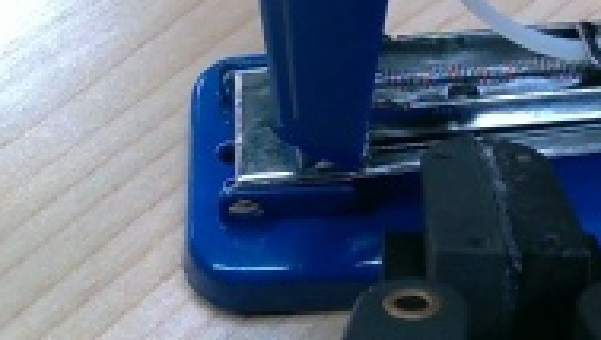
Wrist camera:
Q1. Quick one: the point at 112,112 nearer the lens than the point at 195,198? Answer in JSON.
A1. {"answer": false}

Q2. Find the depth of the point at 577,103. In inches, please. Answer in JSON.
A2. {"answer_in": 4.2}

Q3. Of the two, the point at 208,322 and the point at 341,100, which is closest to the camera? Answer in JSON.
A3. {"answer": "point at 341,100"}

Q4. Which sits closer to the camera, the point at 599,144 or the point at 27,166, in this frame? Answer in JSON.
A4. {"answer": "point at 599,144"}

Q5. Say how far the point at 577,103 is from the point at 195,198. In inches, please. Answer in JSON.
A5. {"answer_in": 2.5}

